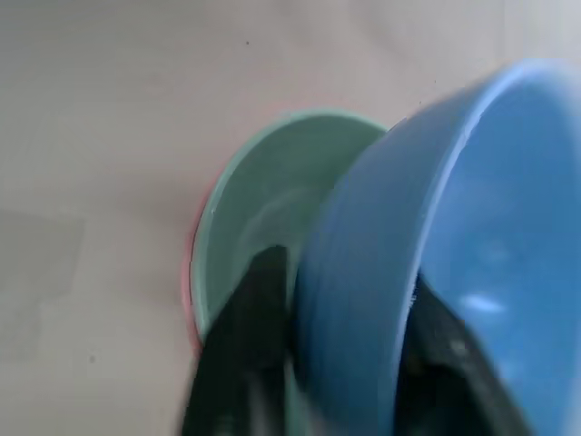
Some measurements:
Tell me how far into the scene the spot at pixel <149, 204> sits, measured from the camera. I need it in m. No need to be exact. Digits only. 0.17
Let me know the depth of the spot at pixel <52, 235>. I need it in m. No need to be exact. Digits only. 0.15
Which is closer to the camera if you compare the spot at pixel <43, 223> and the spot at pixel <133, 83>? spot at pixel <43, 223>
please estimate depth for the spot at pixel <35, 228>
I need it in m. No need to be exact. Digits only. 0.15
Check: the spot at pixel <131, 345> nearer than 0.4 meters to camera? Yep.
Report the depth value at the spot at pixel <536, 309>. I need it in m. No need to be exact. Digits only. 0.15
